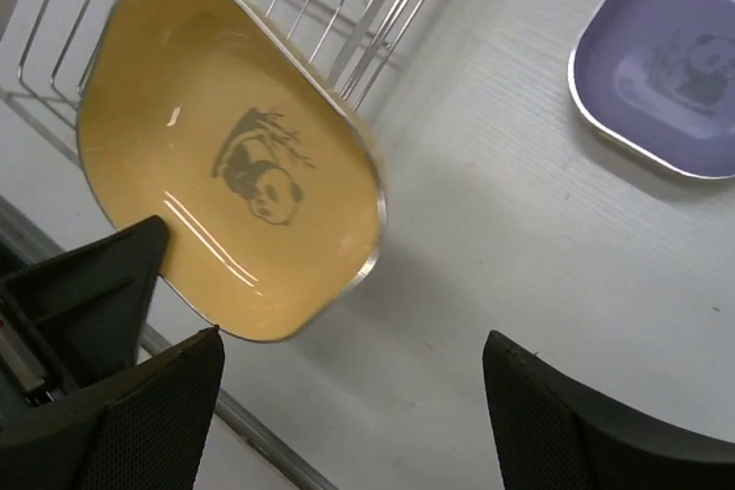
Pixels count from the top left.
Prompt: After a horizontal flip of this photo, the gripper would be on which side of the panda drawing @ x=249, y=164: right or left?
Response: Left.

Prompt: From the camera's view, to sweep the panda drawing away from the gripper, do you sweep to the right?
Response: No.

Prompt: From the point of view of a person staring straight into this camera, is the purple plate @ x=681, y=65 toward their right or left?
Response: Left.

